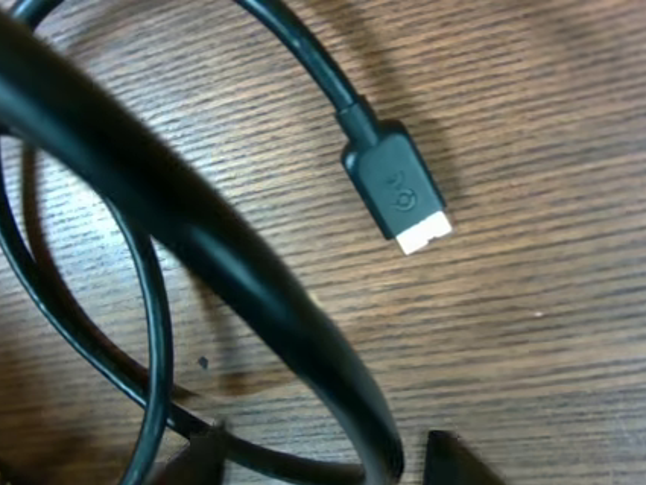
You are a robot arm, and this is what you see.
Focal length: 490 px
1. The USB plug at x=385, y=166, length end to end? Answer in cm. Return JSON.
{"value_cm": 3.3}
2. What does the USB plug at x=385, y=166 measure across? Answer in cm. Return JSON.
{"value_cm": 1.5}
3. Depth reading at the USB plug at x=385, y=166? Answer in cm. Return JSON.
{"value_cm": 10.4}
